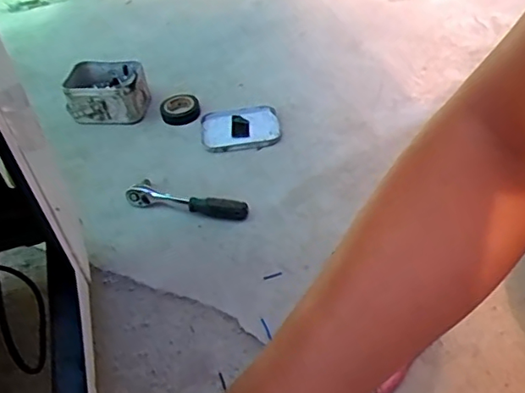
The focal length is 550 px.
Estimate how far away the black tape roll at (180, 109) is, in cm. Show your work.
Endpoints: (159, 109), (200, 109)
Physical size ≈ 5.9 cm
Size in the image = 200 - 159 = 41 px
Distance = focal length · physical size / size in the image = 550 · 5.9 / 41 = 79.1 cm
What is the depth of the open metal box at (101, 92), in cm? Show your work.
Endpoints: (63, 92), (149, 92)
Physical size ≈ 12.5 cm
Size in the image = 149 - 63 = 86 px
Distance = focal length · physical size / size in the image = 550 · 12.5 / 86 = 79.9 cm
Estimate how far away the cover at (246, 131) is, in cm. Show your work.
Endpoints: (201, 135), (280, 124)
Physical size ≈ 11.0 cm
Size in the image = √((280 - 201)² + (135 - 124)²) = 80 px
Distance = focal length · physical size / size in the image = 550 · 11.0 / 80 = 75.6 cm
